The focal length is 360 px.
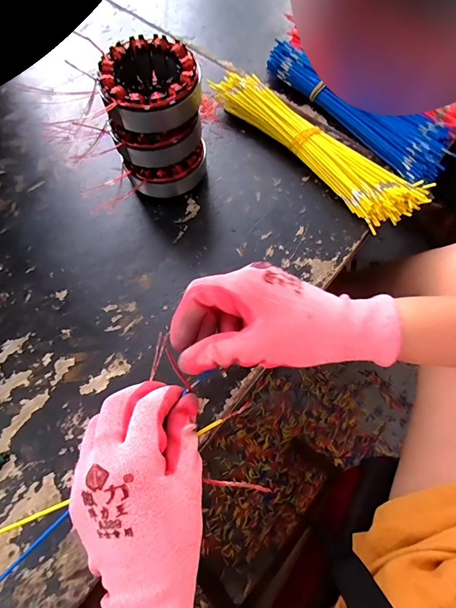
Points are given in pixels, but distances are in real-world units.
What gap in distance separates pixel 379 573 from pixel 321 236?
0.319m

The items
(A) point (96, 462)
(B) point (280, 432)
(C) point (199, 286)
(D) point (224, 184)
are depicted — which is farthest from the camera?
(B) point (280, 432)

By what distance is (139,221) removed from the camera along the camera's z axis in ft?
1.254

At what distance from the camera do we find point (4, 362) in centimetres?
32.2

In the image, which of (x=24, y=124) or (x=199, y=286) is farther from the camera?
(x=24, y=124)

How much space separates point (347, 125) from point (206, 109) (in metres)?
0.172

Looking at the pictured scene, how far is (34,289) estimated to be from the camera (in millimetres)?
352

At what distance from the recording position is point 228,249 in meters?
0.369

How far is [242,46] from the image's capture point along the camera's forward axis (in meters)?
0.493

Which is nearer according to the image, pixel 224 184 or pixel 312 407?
pixel 224 184

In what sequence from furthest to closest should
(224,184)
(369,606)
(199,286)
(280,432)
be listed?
(280,432)
(224,184)
(369,606)
(199,286)

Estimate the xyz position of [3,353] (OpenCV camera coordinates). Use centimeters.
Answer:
(-20.5, 4.6, 32.5)

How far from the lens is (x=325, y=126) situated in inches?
16.91

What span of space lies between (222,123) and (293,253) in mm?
195

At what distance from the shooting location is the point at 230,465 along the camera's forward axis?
0.803m

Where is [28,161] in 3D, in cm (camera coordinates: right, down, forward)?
(-23.1, -16.6, 41.4)

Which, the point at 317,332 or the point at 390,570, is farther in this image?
the point at 390,570

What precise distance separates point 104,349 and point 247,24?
499 millimetres

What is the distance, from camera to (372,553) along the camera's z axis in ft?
1.240

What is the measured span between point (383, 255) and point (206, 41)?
80.1 cm

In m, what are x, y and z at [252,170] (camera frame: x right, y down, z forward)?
(0.028, -0.153, 0.407)

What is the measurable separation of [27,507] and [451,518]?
37.8 centimetres

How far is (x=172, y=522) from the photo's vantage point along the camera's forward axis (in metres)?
0.199
